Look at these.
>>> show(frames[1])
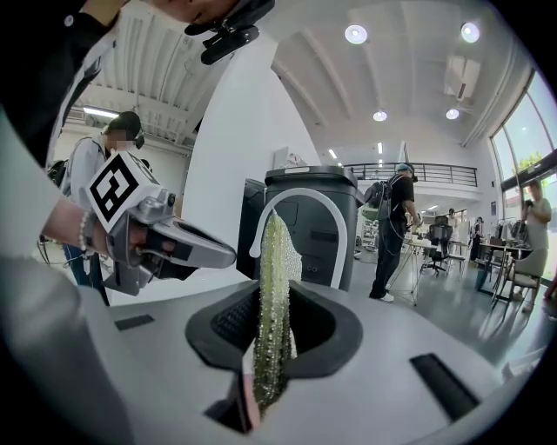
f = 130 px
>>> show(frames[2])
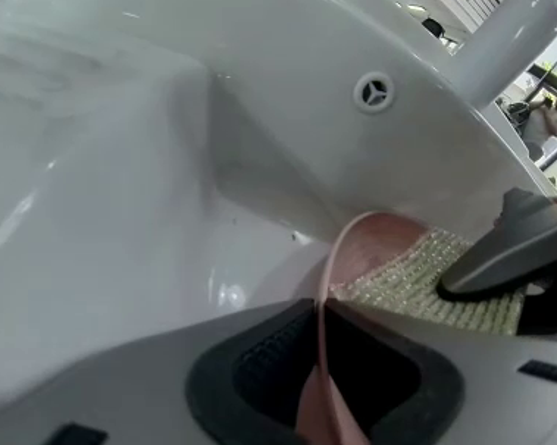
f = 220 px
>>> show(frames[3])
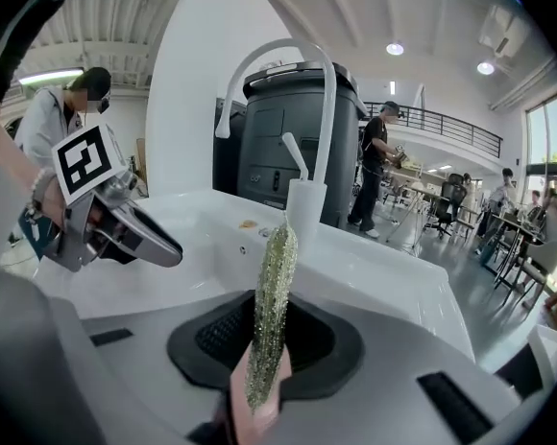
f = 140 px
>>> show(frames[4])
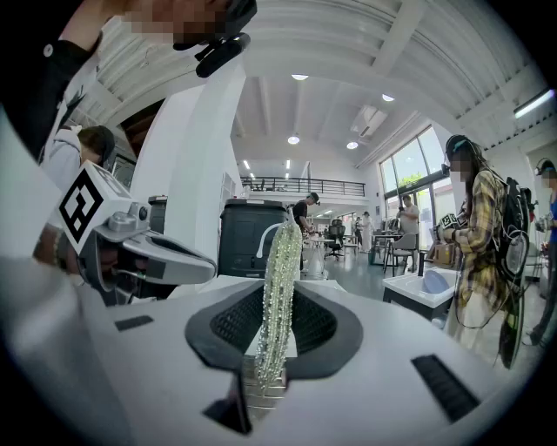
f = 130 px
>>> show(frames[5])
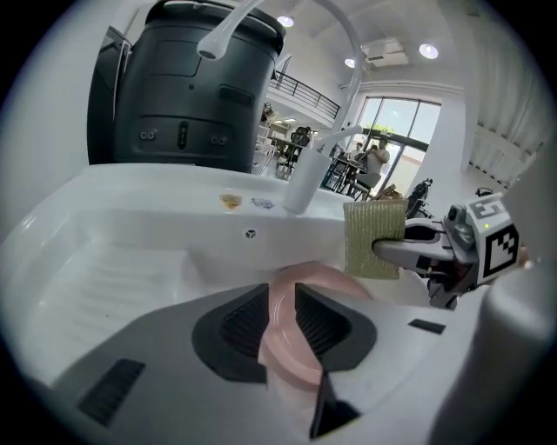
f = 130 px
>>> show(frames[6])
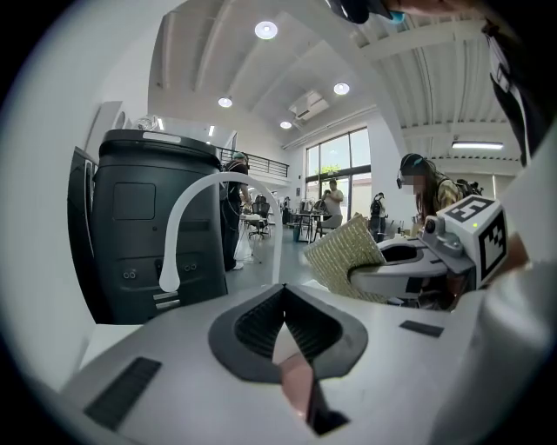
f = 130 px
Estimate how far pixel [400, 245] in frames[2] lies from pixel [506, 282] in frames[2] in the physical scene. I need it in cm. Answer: 9.5 centimetres
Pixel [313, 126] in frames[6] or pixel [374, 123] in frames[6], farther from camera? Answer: Pixel [313, 126] in frames[6]
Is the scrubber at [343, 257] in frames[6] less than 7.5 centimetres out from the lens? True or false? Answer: False
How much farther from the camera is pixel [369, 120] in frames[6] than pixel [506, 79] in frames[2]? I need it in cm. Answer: 312.6 centimetres
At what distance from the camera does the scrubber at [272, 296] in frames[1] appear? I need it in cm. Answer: 7.4 centimetres
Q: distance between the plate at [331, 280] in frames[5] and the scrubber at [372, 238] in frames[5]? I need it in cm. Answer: 19.6 centimetres
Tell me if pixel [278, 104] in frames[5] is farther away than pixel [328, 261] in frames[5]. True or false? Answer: True
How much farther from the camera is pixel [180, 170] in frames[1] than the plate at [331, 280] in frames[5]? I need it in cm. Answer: 239.2 centimetres
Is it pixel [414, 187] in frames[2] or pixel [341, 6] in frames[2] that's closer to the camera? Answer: Pixel [341, 6] in frames[2]
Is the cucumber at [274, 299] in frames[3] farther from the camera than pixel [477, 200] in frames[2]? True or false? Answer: False
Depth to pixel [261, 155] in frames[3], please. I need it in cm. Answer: 61.0 centimetres
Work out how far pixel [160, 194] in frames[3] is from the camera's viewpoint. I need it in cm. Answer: 42.9 centimetres
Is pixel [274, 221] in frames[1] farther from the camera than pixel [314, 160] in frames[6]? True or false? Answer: False
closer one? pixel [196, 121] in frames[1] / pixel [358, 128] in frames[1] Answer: Pixel [196, 121] in frames[1]
